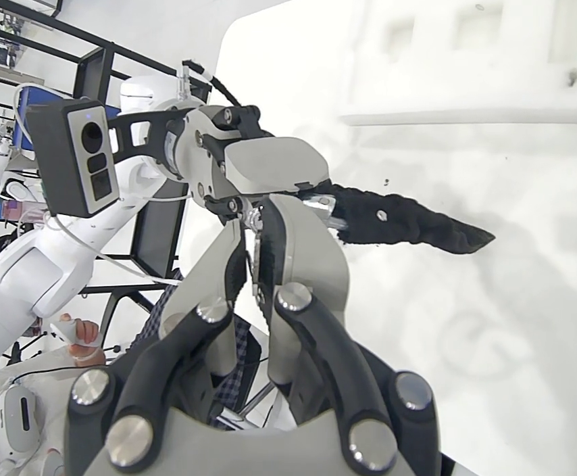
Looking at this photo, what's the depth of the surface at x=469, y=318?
Roughly 376 millimetres

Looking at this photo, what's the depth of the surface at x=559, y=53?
Roughly 302 millimetres

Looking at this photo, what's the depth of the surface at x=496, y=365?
Roughly 357 millimetres

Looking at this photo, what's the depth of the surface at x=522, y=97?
Roughly 320 millimetres

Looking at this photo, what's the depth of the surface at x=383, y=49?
Roughly 421 millimetres

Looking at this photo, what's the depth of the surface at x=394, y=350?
Roughly 430 millimetres

